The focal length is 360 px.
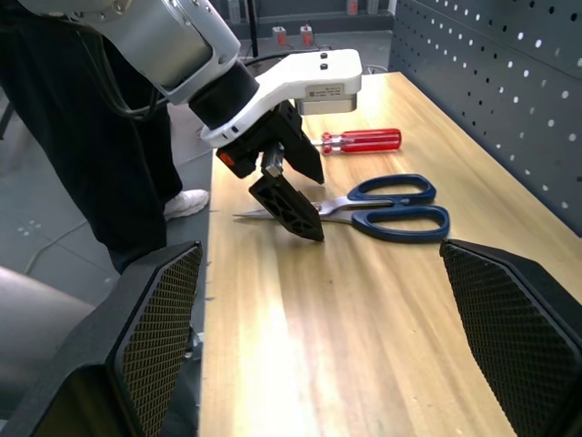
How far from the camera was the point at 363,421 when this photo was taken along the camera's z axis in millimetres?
188

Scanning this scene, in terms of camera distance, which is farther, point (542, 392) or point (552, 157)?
point (552, 157)

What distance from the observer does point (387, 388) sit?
0.200 m

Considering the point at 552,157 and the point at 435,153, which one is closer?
the point at 552,157

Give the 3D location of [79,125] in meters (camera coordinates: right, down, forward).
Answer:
(-0.422, -0.191, 0.728)

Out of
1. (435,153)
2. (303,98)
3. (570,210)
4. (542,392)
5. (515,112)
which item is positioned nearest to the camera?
(542,392)

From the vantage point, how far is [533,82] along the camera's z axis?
294 mm

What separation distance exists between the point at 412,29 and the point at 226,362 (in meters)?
0.499

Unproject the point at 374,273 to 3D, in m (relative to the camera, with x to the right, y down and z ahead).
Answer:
(0.063, 0.039, 0.258)

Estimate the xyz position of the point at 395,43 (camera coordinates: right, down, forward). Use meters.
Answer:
(0.173, -0.278, 0.565)

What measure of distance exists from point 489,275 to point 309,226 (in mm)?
201

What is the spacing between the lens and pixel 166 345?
0.075 meters

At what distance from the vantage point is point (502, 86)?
0.333 metres

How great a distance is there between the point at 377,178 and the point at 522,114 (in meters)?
0.136

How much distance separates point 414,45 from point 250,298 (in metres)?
0.441

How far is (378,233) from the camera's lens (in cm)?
27.9

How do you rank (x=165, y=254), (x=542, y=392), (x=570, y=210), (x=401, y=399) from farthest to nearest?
(x=570, y=210), (x=401, y=399), (x=165, y=254), (x=542, y=392)

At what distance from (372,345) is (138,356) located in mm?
183

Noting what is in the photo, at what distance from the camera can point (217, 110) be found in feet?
0.763

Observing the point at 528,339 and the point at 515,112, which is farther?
the point at 515,112

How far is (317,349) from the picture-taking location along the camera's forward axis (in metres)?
0.220

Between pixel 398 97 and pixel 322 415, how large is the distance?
0.410 meters

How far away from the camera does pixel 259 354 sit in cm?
22.0
